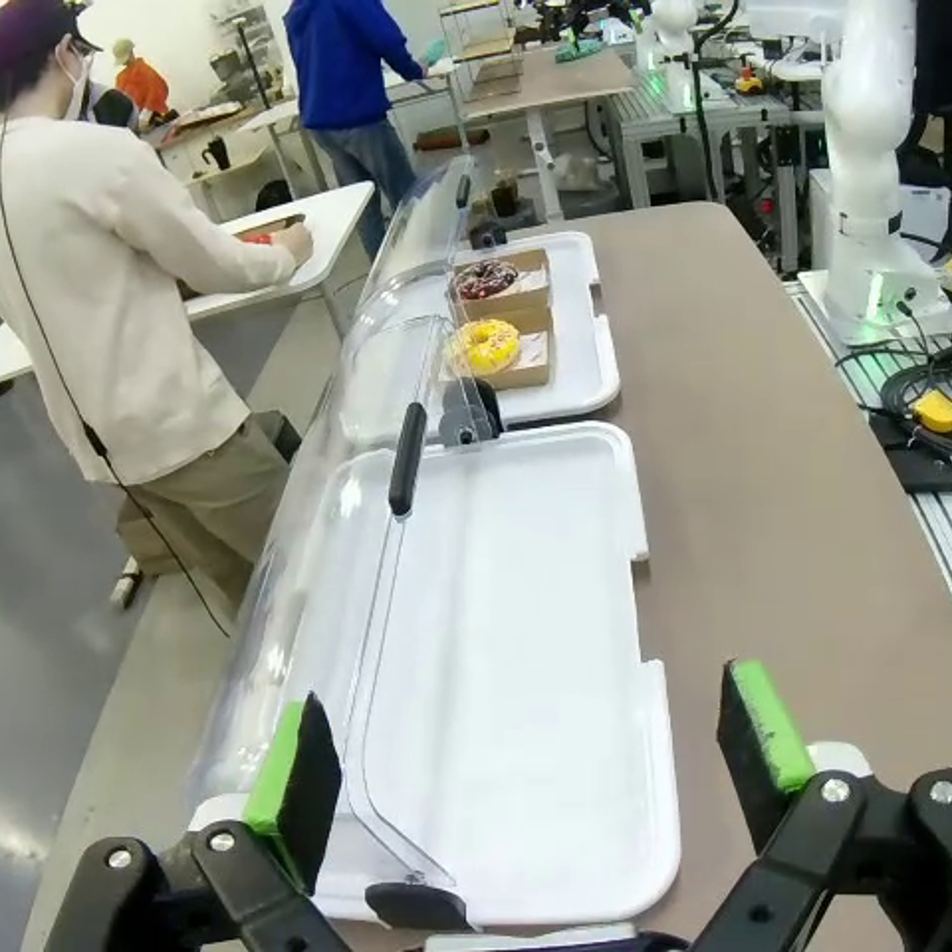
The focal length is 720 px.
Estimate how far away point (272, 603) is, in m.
0.400
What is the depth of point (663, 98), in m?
2.239
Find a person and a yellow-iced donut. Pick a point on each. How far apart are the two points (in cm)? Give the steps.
Person: pixel (123, 300), depth ~ 88.7 cm
Yellow-iced donut: pixel (484, 346), depth ~ 82.6 cm
Gap in the image plane ~ 49.5 cm
Depth gap = 88.7 - 82.6 = 6.1 cm
Straight-line distance = sqrt(gap in the image plane**2 + depth gap**2) = sqrt(49.5**2 + 6.1**2) = 49.9 cm
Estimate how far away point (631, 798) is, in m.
0.424
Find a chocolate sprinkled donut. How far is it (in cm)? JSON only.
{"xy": [484, 282], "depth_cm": 94.0}
